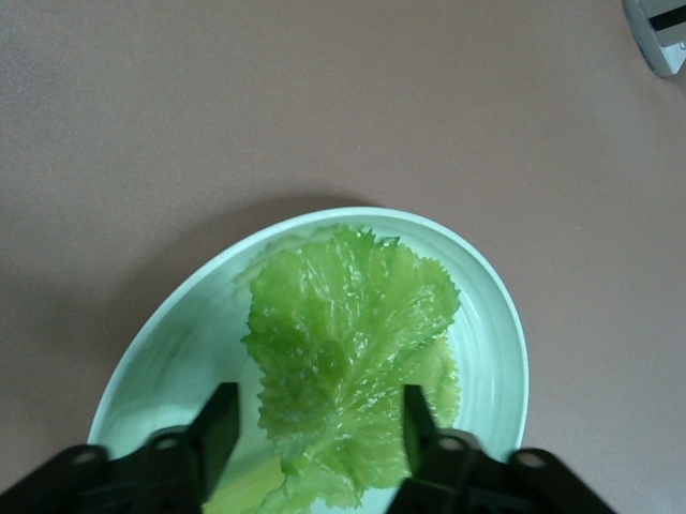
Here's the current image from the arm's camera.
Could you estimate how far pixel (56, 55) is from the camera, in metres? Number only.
0.134
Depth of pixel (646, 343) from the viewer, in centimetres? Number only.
30.5
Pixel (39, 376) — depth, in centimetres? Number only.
14.3
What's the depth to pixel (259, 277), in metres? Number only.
0.158
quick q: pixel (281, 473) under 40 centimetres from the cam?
yes
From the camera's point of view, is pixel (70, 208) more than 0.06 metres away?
yes
